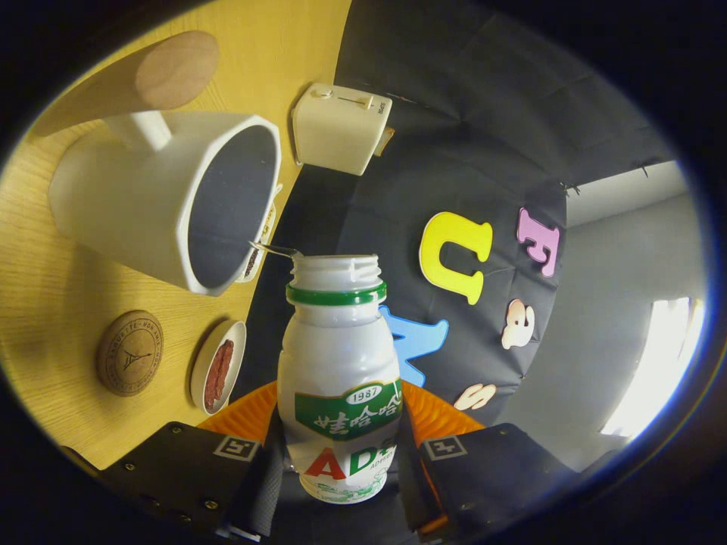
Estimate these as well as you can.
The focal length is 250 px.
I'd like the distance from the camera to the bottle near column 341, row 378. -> 8.2 cm
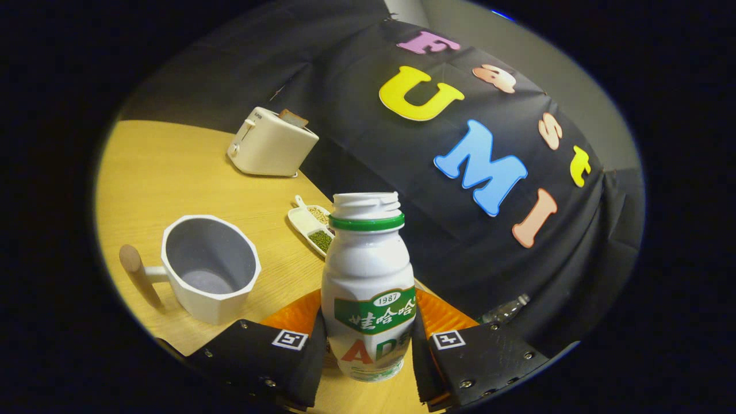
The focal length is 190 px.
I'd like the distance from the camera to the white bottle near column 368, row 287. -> 8.2 cm
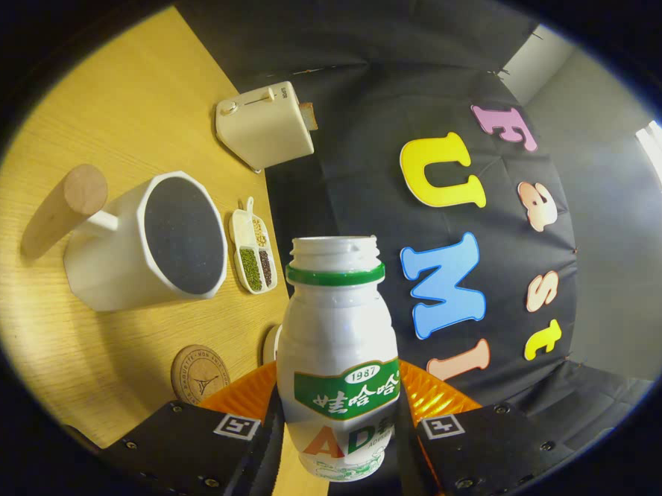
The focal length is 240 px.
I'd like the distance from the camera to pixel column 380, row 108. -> 83.1 cm
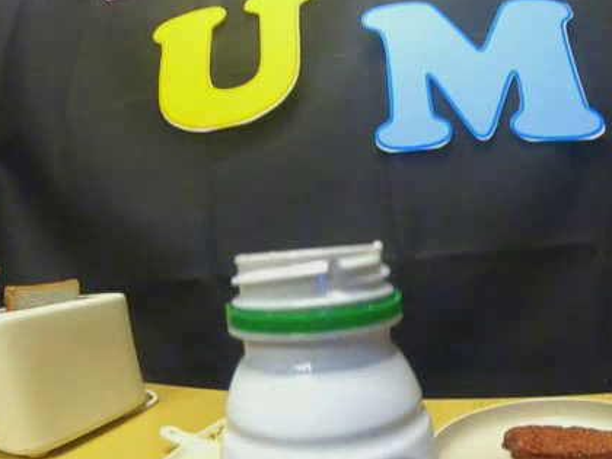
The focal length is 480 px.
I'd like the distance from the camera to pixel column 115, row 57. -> 93.1 cm
